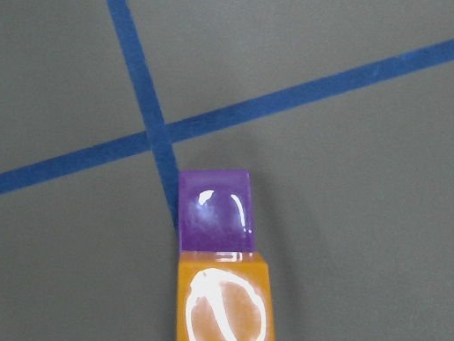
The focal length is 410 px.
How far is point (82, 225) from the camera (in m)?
0.200
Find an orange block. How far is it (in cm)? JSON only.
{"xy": [225, 316], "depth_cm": 14.0}
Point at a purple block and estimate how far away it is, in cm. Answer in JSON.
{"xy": [216, 197], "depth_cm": 17.1}
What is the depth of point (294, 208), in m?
0.196
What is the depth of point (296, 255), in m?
0.195
